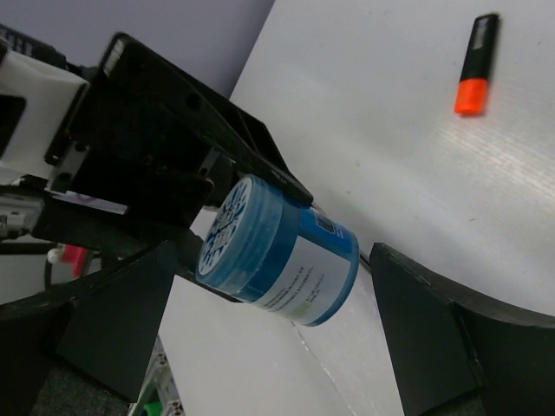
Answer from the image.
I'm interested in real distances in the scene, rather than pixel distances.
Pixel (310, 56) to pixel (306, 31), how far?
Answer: 57 mm.
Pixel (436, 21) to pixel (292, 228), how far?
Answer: 377 mm.
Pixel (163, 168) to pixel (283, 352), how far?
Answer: 395 mm.
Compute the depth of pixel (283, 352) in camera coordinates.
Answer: 507 mm.
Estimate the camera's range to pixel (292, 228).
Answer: 166 mm.
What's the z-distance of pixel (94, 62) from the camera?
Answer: 612 mm.
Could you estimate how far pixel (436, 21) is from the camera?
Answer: 404 mm.
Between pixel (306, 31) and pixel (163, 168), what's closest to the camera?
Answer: Pixel (163, 168).
